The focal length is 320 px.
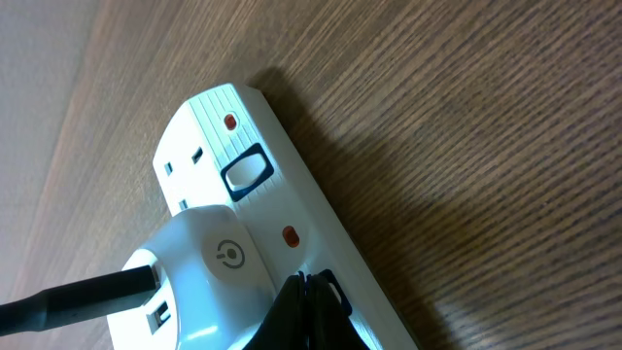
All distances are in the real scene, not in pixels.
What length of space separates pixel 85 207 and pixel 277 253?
28.2cm

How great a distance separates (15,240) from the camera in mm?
462

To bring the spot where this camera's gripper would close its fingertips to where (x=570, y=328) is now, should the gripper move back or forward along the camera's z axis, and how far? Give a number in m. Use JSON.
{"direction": "back", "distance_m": 0.017}

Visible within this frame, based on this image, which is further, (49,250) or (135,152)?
(49,250)

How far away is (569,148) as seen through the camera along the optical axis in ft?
0.255

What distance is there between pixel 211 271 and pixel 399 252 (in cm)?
6.0

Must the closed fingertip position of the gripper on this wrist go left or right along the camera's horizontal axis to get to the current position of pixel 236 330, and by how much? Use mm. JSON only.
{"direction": "left", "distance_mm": 20}

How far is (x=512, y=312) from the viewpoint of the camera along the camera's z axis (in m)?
0.085

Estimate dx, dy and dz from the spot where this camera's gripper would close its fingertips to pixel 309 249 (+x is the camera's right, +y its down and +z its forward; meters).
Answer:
(0.001, -0.010, 0.011)

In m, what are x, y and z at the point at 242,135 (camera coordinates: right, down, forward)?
(-0.026, -0.015, 0.126)

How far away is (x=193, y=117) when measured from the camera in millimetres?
138

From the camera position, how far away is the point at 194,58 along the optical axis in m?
0.181

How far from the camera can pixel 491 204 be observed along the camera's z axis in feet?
0.290

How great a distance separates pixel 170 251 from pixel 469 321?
9.0cm

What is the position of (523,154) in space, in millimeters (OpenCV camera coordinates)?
(58, -5, 84)

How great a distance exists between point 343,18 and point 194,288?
10.5 cm

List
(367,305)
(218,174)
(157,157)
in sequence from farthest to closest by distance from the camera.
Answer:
(157,157) → (218,174) → (367,305)

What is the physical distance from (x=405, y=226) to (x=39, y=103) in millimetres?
398

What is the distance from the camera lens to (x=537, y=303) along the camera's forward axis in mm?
82

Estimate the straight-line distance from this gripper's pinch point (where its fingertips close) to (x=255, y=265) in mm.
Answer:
18

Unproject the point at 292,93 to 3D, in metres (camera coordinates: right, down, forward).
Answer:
(-0.007, -0.034, 0.135)

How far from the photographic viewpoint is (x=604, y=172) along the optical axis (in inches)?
2.90

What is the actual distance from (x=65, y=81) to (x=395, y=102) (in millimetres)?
364

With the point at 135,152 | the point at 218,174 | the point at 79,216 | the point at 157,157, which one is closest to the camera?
the point at 218,174

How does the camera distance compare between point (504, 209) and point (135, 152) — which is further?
point (135, 152)

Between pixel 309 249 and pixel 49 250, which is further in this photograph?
pixel 49 250

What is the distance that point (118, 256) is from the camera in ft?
0.827
